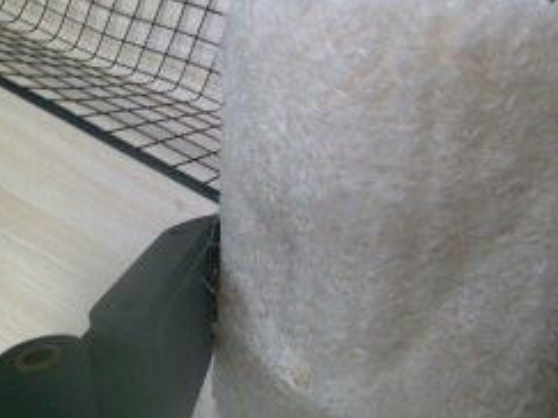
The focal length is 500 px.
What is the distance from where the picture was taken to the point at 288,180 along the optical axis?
0.069m

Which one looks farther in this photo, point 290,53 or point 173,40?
point 173,40

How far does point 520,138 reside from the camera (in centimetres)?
6.2

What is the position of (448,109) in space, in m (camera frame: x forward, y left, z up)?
(0.060, -0.021, 0.012)

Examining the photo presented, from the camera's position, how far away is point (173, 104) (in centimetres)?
25.9

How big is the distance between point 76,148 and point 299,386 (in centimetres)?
24.8

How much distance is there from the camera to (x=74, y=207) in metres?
0.295

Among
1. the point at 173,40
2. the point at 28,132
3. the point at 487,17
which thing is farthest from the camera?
the point at 28,132

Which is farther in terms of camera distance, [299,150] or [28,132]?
[28,132]

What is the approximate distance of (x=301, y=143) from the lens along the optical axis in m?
0.066

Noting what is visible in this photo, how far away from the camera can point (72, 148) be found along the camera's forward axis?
0.948 feet

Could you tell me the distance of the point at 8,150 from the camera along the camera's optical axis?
12.10 inches

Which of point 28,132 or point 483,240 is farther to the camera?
point 28,132

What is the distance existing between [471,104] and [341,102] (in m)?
0.016

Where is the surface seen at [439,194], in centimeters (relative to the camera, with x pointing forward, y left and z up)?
(6.3, -2.1, 0.2)

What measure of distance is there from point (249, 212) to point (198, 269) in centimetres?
1.7

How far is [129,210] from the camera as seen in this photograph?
0.920 ft

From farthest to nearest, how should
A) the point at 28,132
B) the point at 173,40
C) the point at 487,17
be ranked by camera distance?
the point at 28,132 > the point at 173,40 > the point at 487,17

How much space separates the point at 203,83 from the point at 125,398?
20.0 centimetres

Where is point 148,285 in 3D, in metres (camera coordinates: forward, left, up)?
(0.078, 0.019, -0.012)

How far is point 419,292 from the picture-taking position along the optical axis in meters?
0.067

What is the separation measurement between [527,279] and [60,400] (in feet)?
0.205
